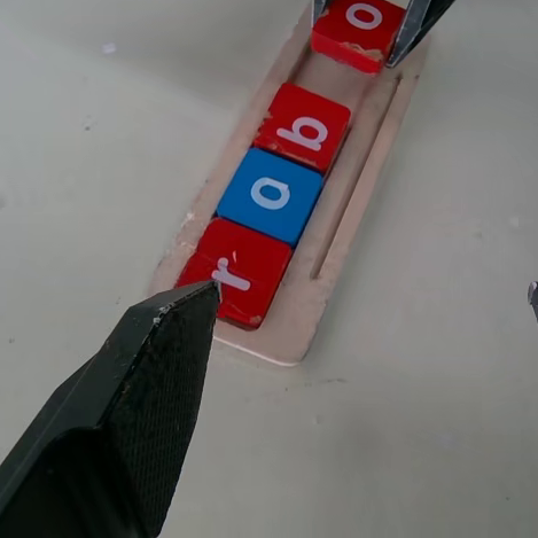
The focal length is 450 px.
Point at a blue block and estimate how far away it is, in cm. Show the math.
Position in the image: (270, 196)
Endpoints: (232, 179), (310, 211)
Size in the image = sqrt((310 - 232)^2 + (211 - 179)^2) = 84 px
True size ≈ 3.1 cm
Depth = focal length * true size / size in the image = 450 * 3.1 / 84 = 16.6 cm
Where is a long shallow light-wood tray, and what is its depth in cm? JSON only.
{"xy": [376, 101], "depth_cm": 19.5}
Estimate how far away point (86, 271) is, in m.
0.158
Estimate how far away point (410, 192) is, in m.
0.184
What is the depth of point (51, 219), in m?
0.163
